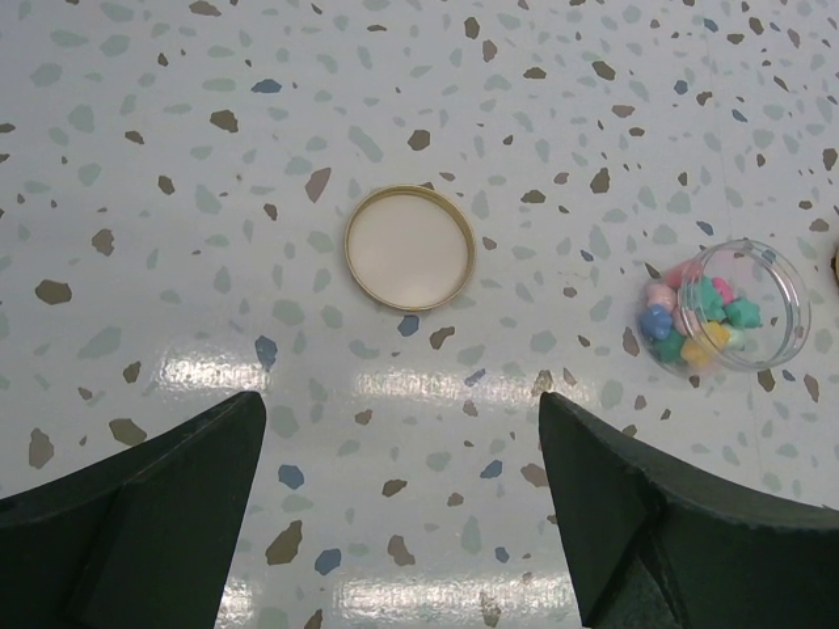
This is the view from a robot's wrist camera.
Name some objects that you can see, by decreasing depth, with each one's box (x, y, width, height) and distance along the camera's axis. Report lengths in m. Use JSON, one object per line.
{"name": "colorful small toy", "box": [712, 276, 23, 31], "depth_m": 0.357}
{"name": "colorful small toy", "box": [722, 324, 24, 27], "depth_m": 0.354}
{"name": "colorful small toy", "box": [646, 283, 30, 29], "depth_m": 0.352}
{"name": "colorful small toy", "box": [663, 259, 38, 31], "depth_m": 0.348}
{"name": "clear plastic jar", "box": [638, 238, 172, 138], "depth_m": 0.346}
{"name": "colorful small toy", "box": [653, 329, 33, 35], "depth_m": 0.344}
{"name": "colorful small toy", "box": [725, 297, 37, 32], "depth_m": 0.343}
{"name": "colorful small toy", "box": [640, 304, 33, 37], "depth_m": 0.342}
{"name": "colorful small toy", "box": [699, 276, 27, 45], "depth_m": 0.339}
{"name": "gold jar lid", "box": [345, 185, 131, 127], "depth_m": 0.338}
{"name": "colorful small toy", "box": [680, 321, 49, 49], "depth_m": 0.331}

